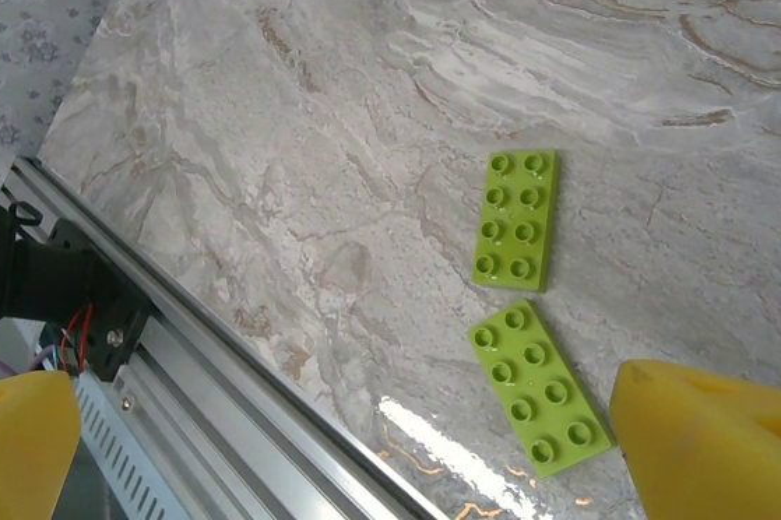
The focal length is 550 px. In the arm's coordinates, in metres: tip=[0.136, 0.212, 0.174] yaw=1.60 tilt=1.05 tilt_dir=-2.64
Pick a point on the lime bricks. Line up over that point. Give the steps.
Lime bricks: at (519, 215)
Where the gripper would land: (599, 415)
Error right in the picture ≈ -0.018 m
Error up in the picture ≈ 0.084 m
Picture right, in the arm's axes = (cos(yaw), sin(yaw)) = (cos(1.60), sin(1.60)) = (-0.029, 1.000)
Picture up, in the arm's axes = (-sin(yaw), cos(yaw)) = (-1.000, -0.029)
Move = error right × picture right + error up × picture up = -0.018 × (-0.029, 1.000) + 0.084 × (-1.000, -0.029) = (-0.083, -0.020) m
Target = tip + move = (0.136, 0.212) + (-0.083, -0.020) = (0.053, 0.192) m
Length of the move = √((-0.083)² + (-0.020)²) = 0.085 m
Lined up already (within 0.02 m)? 0.085 ≥ 0.02, so no
